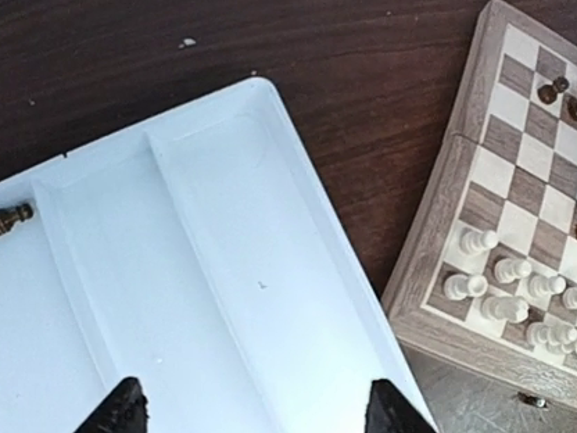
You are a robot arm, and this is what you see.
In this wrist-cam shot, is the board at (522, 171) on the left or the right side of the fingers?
right
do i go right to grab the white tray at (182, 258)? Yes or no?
no
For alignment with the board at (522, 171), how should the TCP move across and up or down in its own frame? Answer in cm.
right by 19.1 cm, down by 4.3 cm
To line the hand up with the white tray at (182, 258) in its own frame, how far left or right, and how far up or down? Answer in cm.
left by 4.8 cm, down by 9.1 cm
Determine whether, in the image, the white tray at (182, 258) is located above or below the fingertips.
above
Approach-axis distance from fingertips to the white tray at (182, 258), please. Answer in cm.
roughly 17.7 cm
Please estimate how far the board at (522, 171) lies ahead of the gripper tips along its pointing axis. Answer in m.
roughly 0.207 m
